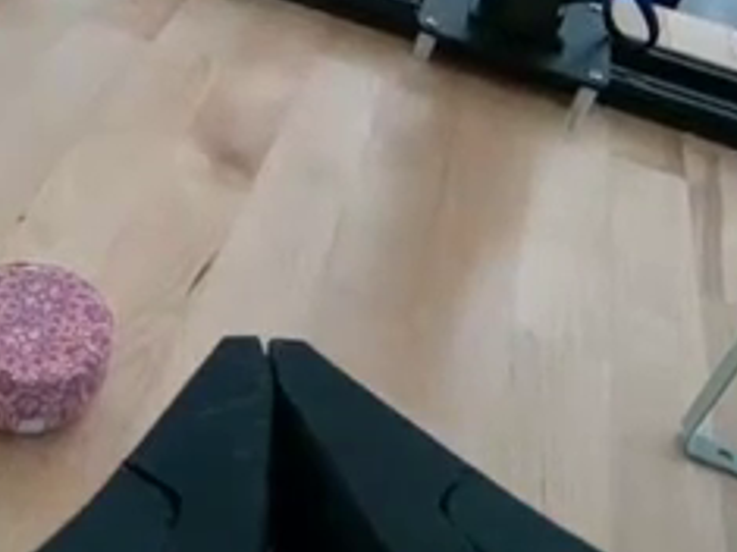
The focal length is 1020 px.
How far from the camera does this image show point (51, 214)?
0.464 meters

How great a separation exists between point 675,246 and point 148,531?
1.859ft

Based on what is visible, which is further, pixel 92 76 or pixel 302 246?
pixel 92 76

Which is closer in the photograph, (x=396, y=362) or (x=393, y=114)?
(x=396, y=362)

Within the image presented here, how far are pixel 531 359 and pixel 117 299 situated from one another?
0.634ft

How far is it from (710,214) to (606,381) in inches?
7.12

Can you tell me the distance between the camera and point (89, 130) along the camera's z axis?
520 millimetres

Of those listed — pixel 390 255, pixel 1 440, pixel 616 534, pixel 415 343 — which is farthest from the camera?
pixel 390 255

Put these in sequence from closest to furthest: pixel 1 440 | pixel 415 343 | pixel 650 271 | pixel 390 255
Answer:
pixel 1 440, pixel 415 343, pixel 390 255, pixel 650 271

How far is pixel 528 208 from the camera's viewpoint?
58.5 cm

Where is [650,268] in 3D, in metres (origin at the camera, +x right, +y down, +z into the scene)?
(0.146, -0.005, 0.579)

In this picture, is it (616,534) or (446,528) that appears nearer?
(446,528)

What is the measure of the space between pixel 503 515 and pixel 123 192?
0.443m

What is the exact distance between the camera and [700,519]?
45.6 centimetres

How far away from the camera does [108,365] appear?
411mm

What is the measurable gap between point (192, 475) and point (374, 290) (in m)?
0.425

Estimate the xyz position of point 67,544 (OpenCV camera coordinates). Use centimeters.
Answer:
(-1.9, 1.7, 6.2)

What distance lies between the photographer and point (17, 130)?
502mm

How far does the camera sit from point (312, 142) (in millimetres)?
571

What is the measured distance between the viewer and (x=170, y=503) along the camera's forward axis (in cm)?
6.8

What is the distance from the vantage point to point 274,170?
540 mm

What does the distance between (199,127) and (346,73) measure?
0.123 m

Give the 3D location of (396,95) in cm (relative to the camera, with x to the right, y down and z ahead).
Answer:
(1.5, -11.1, 63.4)
